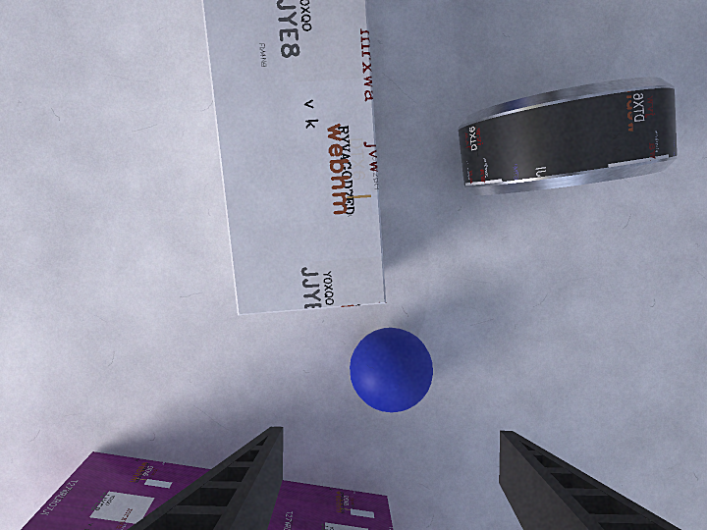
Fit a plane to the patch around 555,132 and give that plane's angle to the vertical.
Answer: Around 63°.
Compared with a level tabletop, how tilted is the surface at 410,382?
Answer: Around 20°.
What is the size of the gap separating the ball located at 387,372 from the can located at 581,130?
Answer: Around 0.076 m.
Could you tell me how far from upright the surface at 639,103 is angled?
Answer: Around 77°.
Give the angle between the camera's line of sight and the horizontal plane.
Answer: Around 81°.
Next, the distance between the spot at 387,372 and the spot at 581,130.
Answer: Around 0.130 m.
